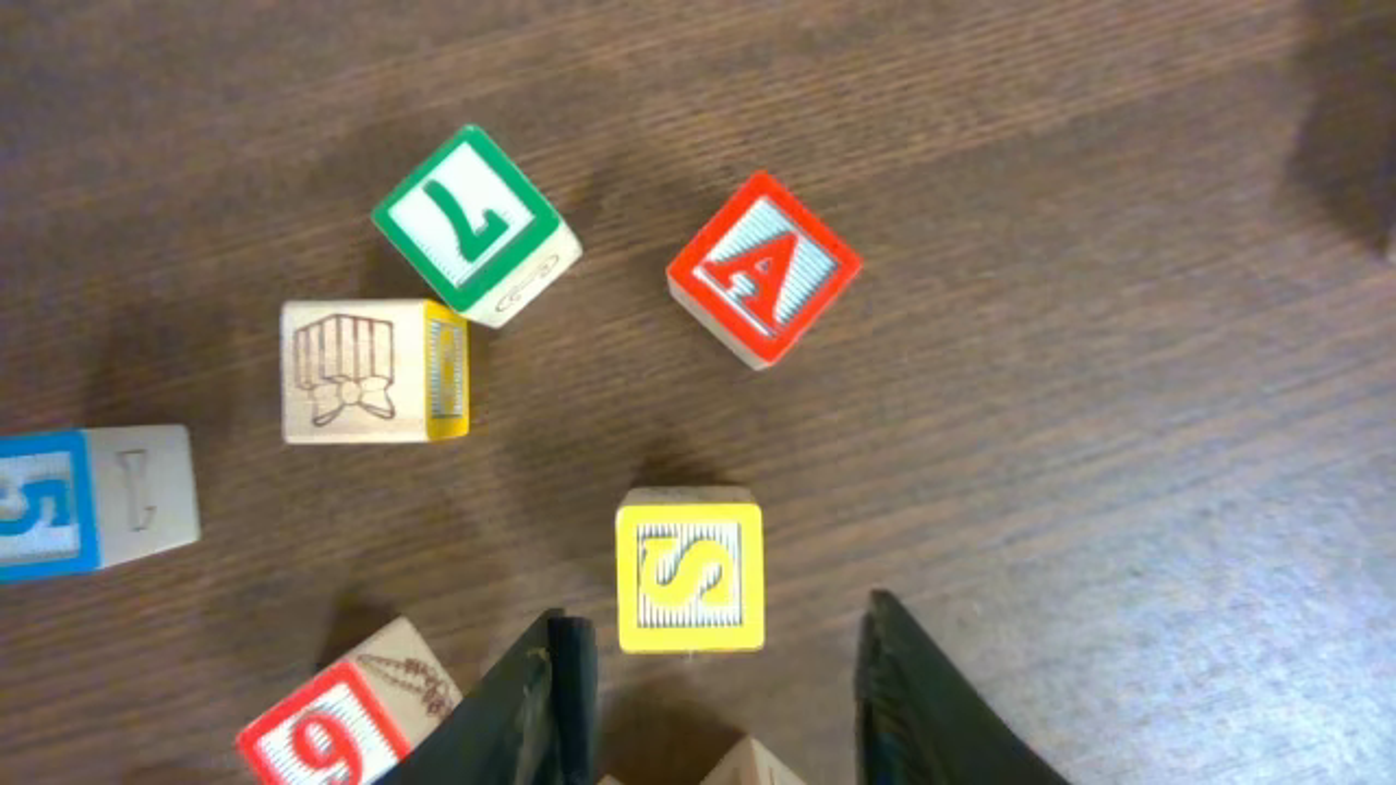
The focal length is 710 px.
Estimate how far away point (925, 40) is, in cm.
18.1
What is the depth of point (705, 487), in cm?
17.9
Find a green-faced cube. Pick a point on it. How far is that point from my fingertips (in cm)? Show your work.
Where the fingertips would meet: at (691, 644), depth ≈ 9.5 cm
Green-faced cube: at (467, 219), depth ≈ 14.9 cm
Forward = object depth - fingertip depth = 14.9 - 9.5 = 5.4 cm
Right of the fingertips ≈ -4.8 cm
Down from the fingertips ≈ -7.1 cm
Straight-line distance = sqrt(forward^2 + right^2 + down^2) = sqrt(5.4^2 + (-4.8)^2 + (-7.1)^2) = 10.1 cm
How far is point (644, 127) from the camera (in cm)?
18.0
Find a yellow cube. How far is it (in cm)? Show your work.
Position in the image: (690, 570)
Edges: (617, 571), (761, 568)
Size in the image = sqrt((761 - 617)^2 + (571 - 568)^2) = 144 px
Real size ≈ 3.0 cm
Depth = focal length * real size / size in the image = 710 * 3.0 / 144 = 14.8 cm
